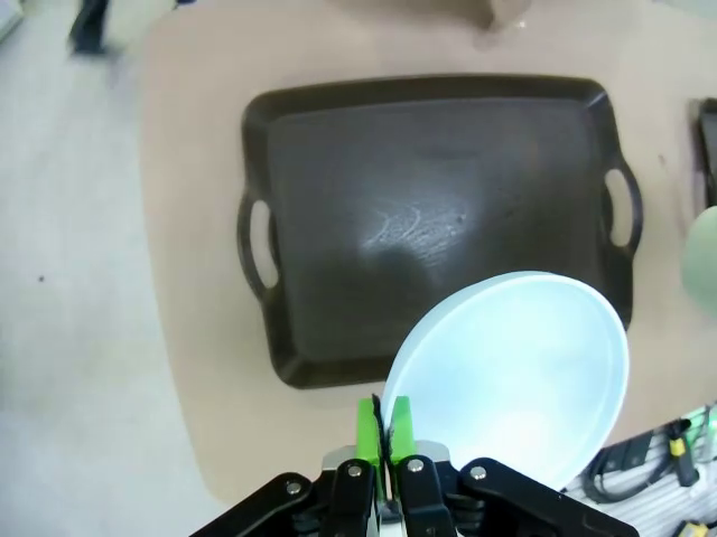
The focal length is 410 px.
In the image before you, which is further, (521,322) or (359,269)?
(359,269)

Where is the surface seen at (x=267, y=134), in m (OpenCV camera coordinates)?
(-0.082, -0.138, 0.372)

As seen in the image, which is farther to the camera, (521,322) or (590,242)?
(590,242)

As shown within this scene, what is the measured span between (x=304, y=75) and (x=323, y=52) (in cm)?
3.5

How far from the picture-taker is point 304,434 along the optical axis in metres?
0.42

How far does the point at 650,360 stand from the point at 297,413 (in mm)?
499

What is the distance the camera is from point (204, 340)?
15.20 inches

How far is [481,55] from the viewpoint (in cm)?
39.1

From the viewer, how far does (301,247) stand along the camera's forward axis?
389mm

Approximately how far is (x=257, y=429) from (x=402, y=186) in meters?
0.30

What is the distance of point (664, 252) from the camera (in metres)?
0.45

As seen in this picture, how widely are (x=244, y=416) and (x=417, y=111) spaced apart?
1.199ft

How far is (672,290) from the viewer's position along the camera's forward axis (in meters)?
0.46

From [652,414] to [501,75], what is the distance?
53.7 centimetres

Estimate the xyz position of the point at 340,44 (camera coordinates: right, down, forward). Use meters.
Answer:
(-0.012, -0.241, 0.372)

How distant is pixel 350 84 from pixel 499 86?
0.17 meters

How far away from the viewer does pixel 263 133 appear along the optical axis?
0.37 metres

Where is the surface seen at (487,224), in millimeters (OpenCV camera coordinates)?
(144, -56, 411)

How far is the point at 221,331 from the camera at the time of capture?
387 mm

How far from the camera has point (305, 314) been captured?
0.40 meters

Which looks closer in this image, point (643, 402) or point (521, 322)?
point (521, 322)
